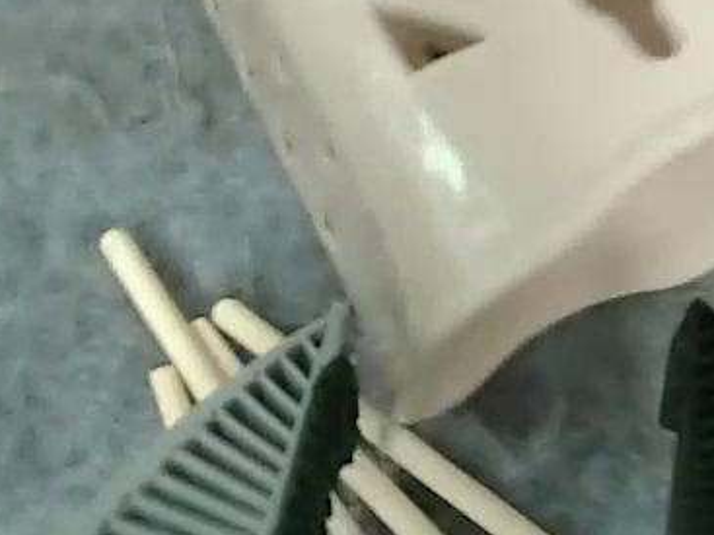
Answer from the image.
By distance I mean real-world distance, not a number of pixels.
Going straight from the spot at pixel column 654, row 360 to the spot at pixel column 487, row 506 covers 3.8 cm.
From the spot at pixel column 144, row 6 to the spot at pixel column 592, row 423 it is 11.3 cm.
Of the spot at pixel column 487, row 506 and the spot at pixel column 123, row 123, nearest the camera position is the spot at pixel column 487, row 506.
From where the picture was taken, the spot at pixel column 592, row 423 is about 14.4 cm away.
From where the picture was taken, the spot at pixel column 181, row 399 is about 14.6 cm away.
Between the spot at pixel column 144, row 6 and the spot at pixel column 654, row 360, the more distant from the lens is the spot at pixel column 144, row 6.
